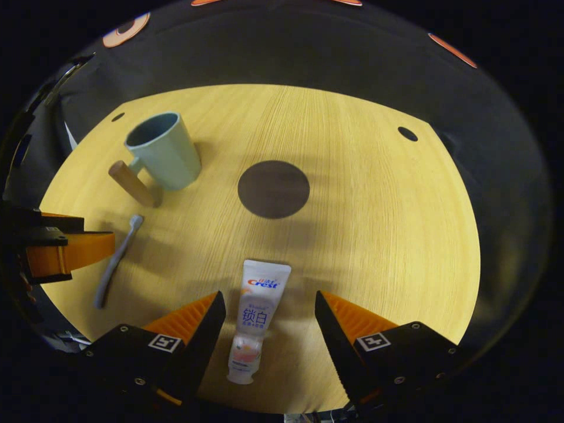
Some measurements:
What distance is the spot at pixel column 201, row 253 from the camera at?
18.2cm.
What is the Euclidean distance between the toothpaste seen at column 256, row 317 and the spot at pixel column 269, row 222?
11.0cm.
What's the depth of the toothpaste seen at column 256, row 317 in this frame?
13.9cm.
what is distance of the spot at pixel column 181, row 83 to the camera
35.2cm.
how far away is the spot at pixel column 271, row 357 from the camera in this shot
13.3cm.
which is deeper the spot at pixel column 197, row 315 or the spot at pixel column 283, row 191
The spot at pixel column 283, row 191.
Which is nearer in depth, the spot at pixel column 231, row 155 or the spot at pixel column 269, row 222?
The spot at pixel column 269, row 222.
